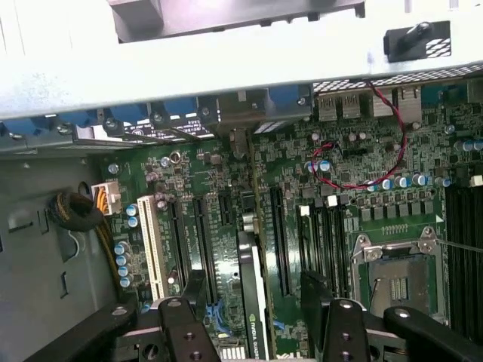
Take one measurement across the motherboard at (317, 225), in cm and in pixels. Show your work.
Physical size ≈ 27.2 cm
Endpoints: (120, 271), (445, 196)
Size in the image = √((445 - 120)² + (271 - 196)²) = 334 px
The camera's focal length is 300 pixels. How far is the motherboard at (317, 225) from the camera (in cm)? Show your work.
Depth = focal length × physical size / size in the image = 300 × 27.2 / 334 = 24.4 cm
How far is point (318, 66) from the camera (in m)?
0.085
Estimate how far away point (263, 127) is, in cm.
16.9
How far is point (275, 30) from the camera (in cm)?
8.3
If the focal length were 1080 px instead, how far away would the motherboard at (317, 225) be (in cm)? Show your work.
Depth = focal length × physical size / size in the image = 1080 × 27.2 / 334 = 88.0 cm
